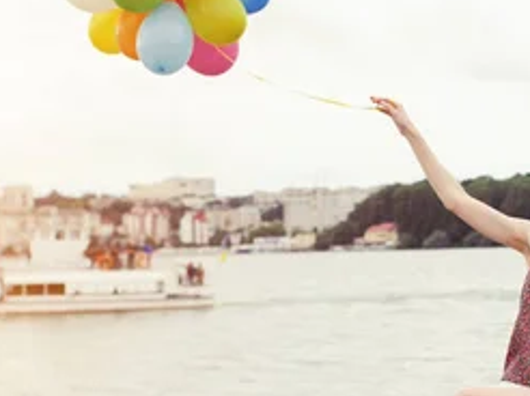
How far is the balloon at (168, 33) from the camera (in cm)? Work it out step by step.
Edges: (165, 2), (165, 75)
Physical span ≈ 21.2 cm
Apparent span = 75 - 2 = 73 px
Focal length ≈ 1390 px
Depth = focal length * physical span / apparent span = 1390 * 21.2 / 73 = 403.7 cm
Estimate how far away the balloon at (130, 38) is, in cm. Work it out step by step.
Edges: (135, 12), (128, 58)
Physical span ≈ 13.8 cm
Apparent span = sqrt((135 - 128)^2 + (58 - 12)^2) = 47 px
Depth = focal length * physical span / apparent span = 1390 * 13.8 / 47 = 408.1 cm
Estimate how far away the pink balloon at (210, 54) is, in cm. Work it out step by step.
Edges: (190, 54), (235, 62)
Physical span ≈ 14.0 cm
Apparent span = sqrt((235 - 190)^2 + (62 - 54)^2) = 46 px
Depth = focal length * physical span / apparent span = 1390 * 14.0 / 46 = 423.0 cm
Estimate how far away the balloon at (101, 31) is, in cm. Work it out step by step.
Edges: (111, 8), (111, 55)
Physical span ≈ 14.4 cm
Apparent span = 55 - 8 = 47 px
Depth = focal length * physical span / apparent span = 1390 * 14.4 / 47 = 425.9 cm
